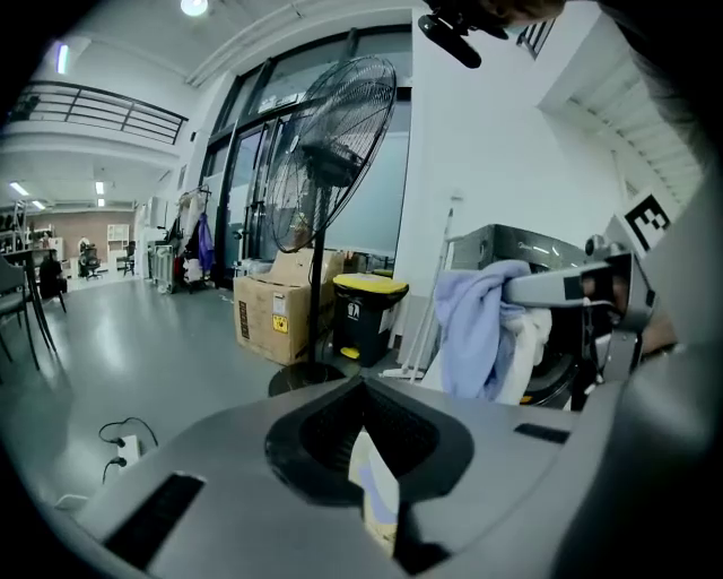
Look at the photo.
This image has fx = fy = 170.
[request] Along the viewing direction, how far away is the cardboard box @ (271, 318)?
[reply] 34.4 in
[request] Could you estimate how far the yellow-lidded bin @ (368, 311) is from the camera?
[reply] 38.5 in
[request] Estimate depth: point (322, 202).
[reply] 23.8 in
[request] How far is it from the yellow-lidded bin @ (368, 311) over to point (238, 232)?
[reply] 44.2 in
